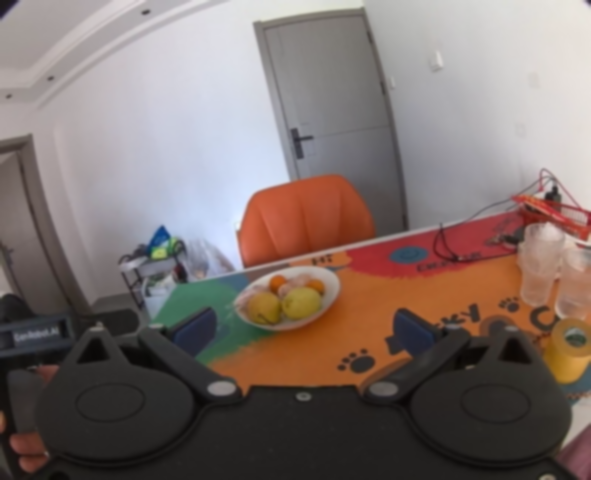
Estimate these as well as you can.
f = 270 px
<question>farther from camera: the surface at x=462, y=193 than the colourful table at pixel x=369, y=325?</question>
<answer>yep</answer>
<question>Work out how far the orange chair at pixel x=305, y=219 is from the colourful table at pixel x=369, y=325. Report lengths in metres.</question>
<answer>0.61m</answer>
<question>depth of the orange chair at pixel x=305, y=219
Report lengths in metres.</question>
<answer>0.99m</answer>
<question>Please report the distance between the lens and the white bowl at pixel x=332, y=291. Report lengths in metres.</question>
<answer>0.50m</answer>
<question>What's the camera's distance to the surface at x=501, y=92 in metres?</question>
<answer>0.69m</answer>
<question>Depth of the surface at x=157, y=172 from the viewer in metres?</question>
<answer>1.96m</answer>
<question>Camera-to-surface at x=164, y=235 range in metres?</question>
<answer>2.09m</answer>
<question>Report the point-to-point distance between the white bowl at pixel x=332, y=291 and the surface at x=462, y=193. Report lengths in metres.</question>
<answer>1.10m</answer>
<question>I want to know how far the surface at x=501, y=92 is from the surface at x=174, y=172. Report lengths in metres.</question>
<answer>2.17m</answer>
